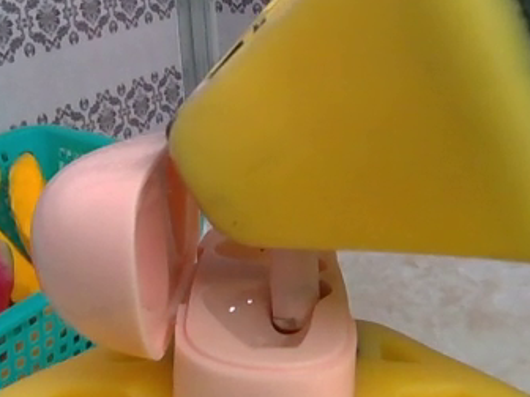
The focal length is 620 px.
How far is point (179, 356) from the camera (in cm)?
6.4
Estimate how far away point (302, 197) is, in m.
0.06
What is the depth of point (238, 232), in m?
0.07
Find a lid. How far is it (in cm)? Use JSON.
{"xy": [117, 216], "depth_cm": 6.4}
